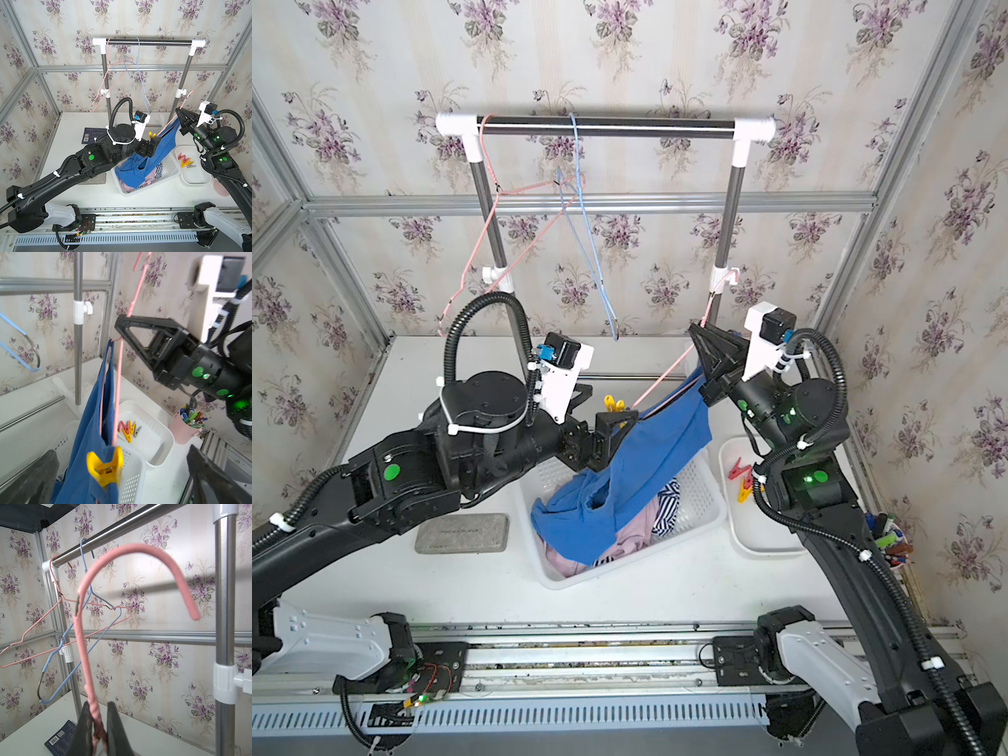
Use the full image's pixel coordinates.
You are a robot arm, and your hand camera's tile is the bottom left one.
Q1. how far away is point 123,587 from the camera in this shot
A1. approx. 62.0 centimeters

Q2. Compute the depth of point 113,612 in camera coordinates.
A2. approx. 67.0 centimeters

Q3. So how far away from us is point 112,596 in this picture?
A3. approx. 65.3 centimeters

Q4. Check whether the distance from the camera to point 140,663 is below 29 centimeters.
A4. nope

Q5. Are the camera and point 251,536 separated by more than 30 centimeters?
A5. yep

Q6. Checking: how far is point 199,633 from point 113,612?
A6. approx. 34.7 centimeters

